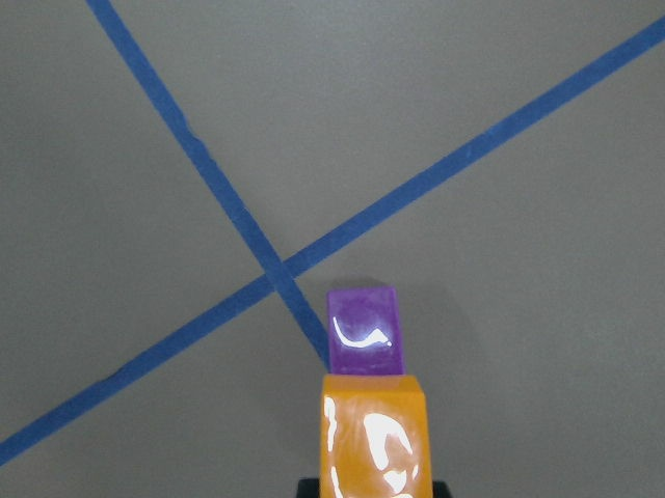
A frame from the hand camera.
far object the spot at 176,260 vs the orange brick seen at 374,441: the spot at 176,260
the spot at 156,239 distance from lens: 24 cm
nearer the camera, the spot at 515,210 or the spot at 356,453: the spot at 356,453
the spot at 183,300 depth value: 24 cm
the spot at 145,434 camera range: 24 cm
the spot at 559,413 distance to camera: 23 cm
